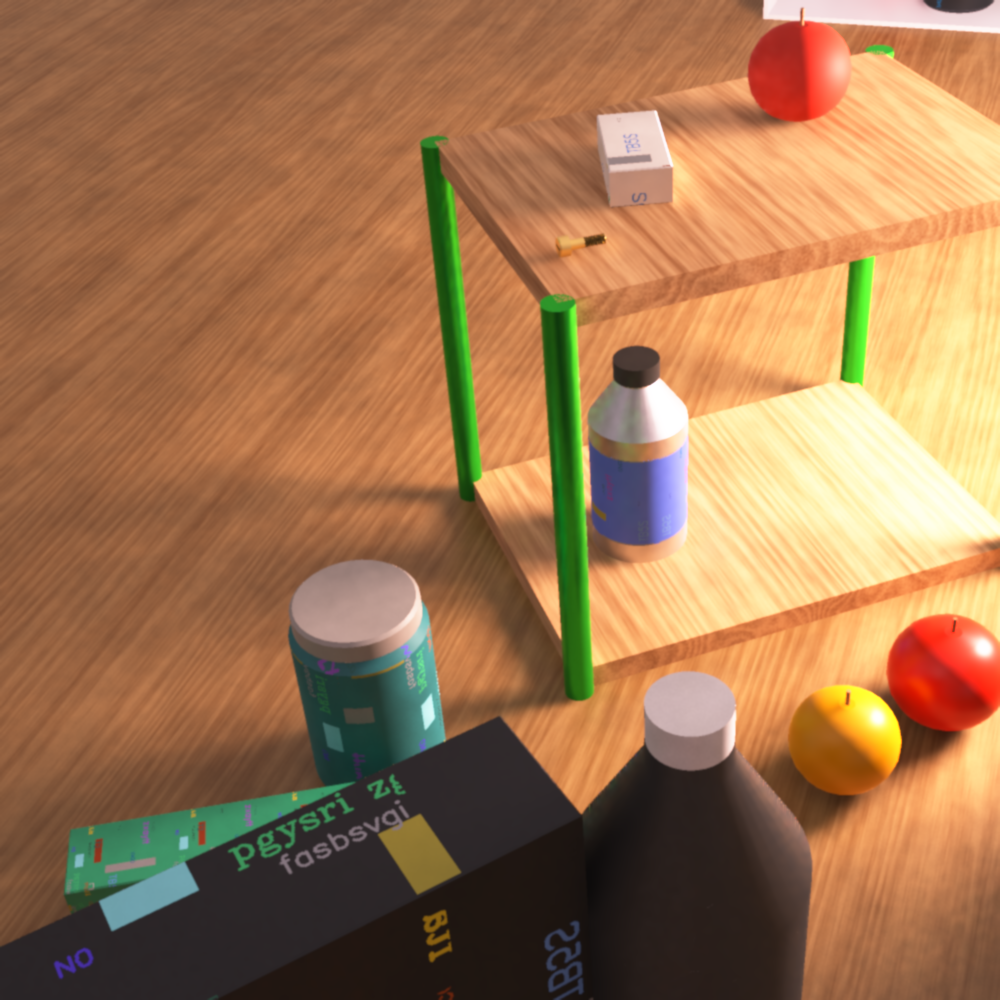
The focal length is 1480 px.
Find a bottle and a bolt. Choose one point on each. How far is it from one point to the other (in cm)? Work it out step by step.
Bottle: pixel (638, 462), depth ≈ 95.1 cm
Bolt: pixel (577, 243), depth ≈ 79.9 cm
Difference in the image plane ≈ 12.3 cm
Depth difference = 95.1 − 79.9 = 15.2 cm
Straight-line distance = √(difference in the image plane² + depth difference²) = √(12.3² + 15.2²) = 19.6 cm
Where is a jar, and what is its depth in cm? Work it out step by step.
Location: (364, 669)
Edges: (298, 682), (433, 653)
Apparent size = √((433 − 298)² + (682 − 653)²) = 138 px
True size ≈ 7.7 cm
Depth = focal length × true size / apparent size = 1480 × 7.7 / 138 = 82.6 cm
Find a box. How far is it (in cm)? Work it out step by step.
Location: (634, 159)
Edges: (601, 161), (668, 156)
Apparent size = √((668 − 601)² + (161 − 156)²) = 67 px
True size ≈ 3.8 cm
Depth = focal length × true size / apparent size = 1480 × 3.8 / 67 = 83.9 cm
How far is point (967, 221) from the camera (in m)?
0.82
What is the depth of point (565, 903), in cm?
50.6
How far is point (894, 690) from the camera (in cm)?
87.3
